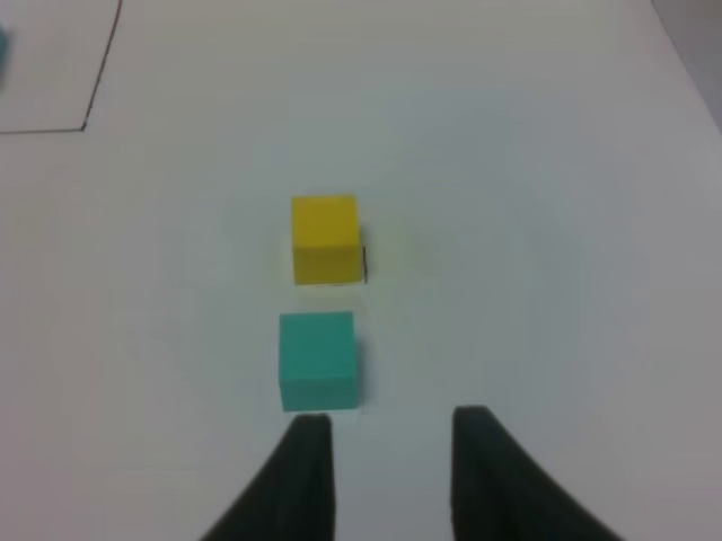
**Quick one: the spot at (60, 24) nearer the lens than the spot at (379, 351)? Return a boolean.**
false

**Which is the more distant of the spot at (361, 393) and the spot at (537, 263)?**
the spot at (537, 263)

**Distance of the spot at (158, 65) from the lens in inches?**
21.9 inches

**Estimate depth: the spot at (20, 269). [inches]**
16.8 inches

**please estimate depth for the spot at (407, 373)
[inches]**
15.5 inches

